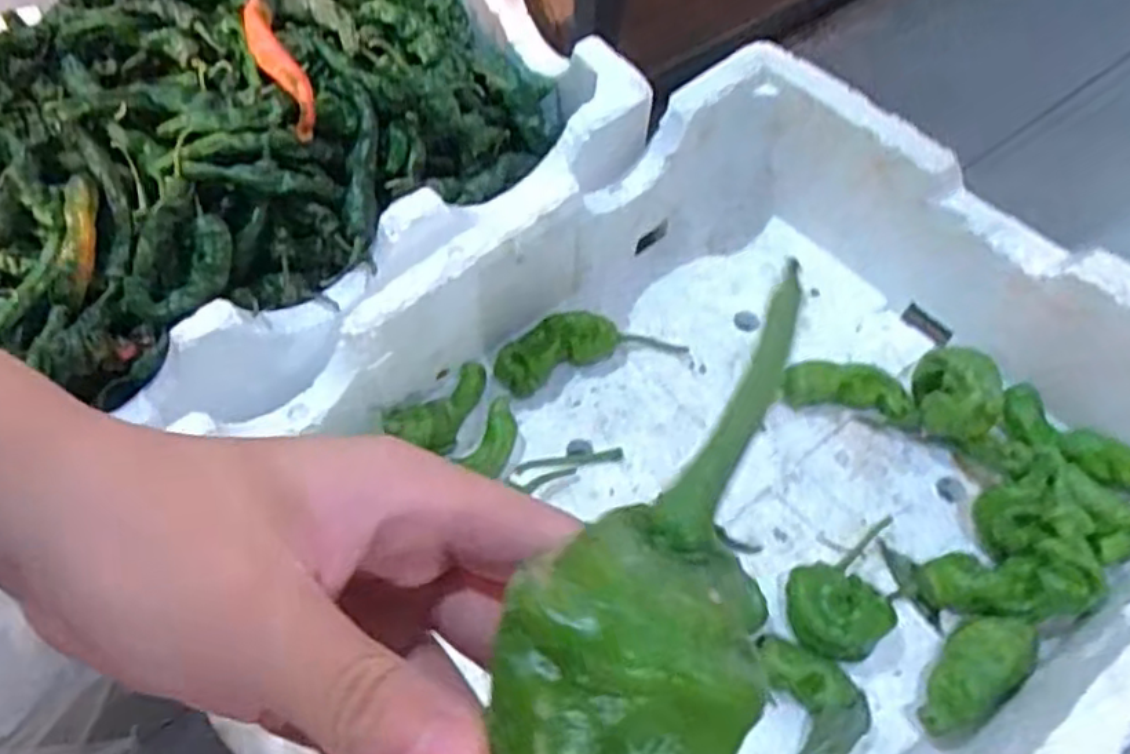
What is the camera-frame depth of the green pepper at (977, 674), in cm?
54.3
